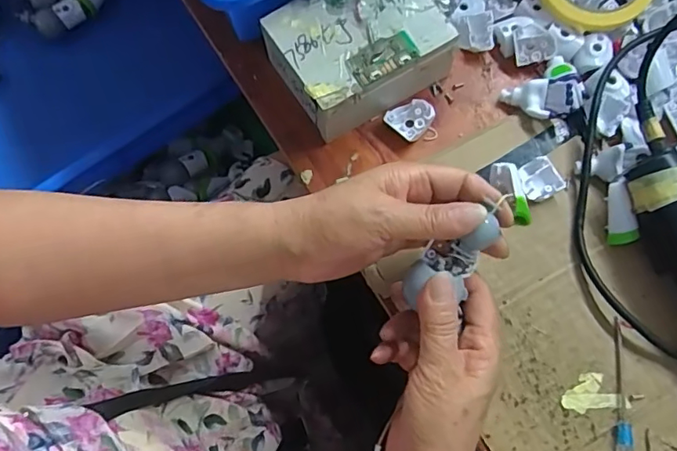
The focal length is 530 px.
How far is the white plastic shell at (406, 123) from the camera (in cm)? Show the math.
Edges: (425, 100), (398, 134)
Physical span ~ 3.5 cm
Span in pixels = sqrt((425 - 398)**2 + (134 - 100)**2) = 43 px
Depth = focal length * physical span / span in pixels = 530 * 3.5 / 43 = 43.1 cm
